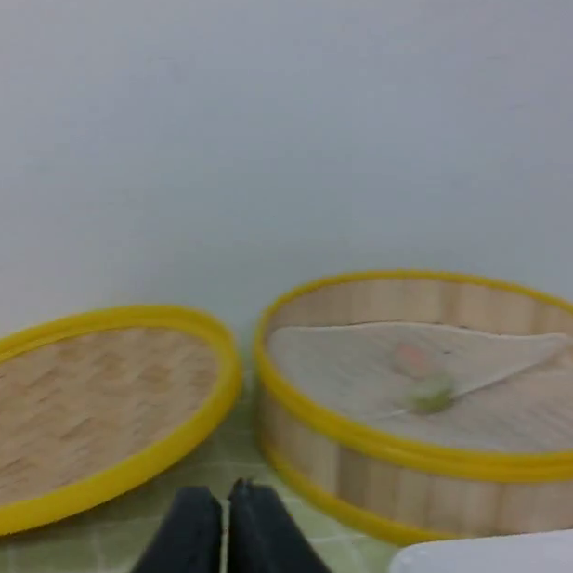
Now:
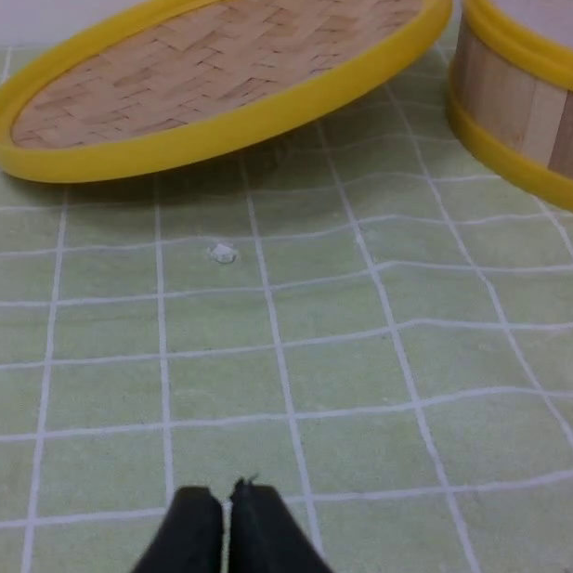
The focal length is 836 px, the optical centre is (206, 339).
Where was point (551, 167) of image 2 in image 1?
[338, 496]
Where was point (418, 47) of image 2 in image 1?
[222, 413]
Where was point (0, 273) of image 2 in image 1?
out of view
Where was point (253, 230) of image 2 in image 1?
[99, 566]
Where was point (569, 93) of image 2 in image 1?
[340, 446]
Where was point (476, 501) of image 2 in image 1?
out of view
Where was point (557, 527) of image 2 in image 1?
out of view
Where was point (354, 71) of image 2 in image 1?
[174, 442]
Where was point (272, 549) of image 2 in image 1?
on the gripper
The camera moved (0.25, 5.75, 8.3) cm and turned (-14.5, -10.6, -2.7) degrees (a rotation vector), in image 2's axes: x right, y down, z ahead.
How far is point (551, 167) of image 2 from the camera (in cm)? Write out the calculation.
In image 1: (338, 496)
Lens distortion: small
With the camera's turn undone = (338, 496) rotated by (14.5, 10.6, 2.7) degrees = (497, 294)
Disparity in y = 294 − 167 = 127 px
Pixels from centre = 294 − 339 = -45 px
Depth = (focal length × move down − pixels from centre × move ahead) / disparity = (836 × 5.75 − (-45) × 8.3) / 127 = (4807 − (-373.5)) / 127 = 5180.5 / 127 = 40.8 cm
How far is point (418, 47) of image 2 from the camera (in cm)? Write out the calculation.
In image 1: (222, 413)
Lens distortion: small
With the camera's turn undone = (222, 413) rotated by (14.5, 10.6, 2.7) degrees = (382, 203)
Disparity in y = 203 − 47 = 156 px
Pixels from centre = 203 − 339 = -136 px
Depth = (focal length × move down − pixels from centre × move ahead) / disparity = (836 × 5.75 − (-136) × 8.3) / 156 = (4807 − (-1128.8)) / 156 = 5935.8 / 156 = 38.1 cm
